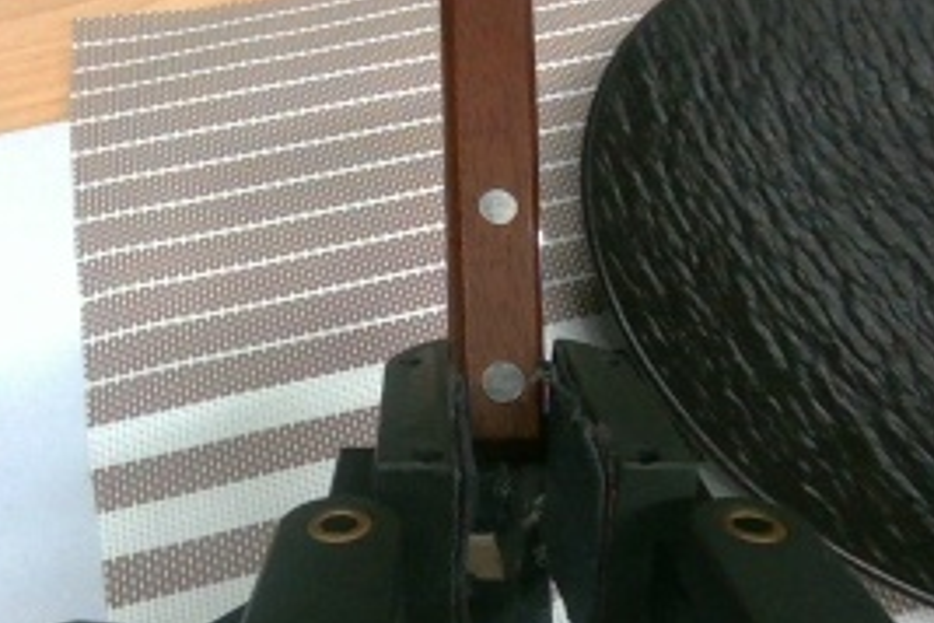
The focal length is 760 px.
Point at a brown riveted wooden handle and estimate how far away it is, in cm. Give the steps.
Position in the image: (484, 253)
Opposite edges: (449, 204), (536, 201)
Apparent span = √((536 − 449)² + (204 − 201)²) = 87 px
Real span ≈ 1.1 cm
Depth = focal length × real span ÷ apparent span = 760 × 1.1 ÷ 87 = 9.6 cm
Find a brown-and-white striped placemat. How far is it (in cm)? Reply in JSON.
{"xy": [257, 110], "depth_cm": 23.2}
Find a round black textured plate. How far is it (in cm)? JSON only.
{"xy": [879, 131], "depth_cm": 21.3}
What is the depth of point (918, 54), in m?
0.22
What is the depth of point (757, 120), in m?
0.21
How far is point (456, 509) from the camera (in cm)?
7.5
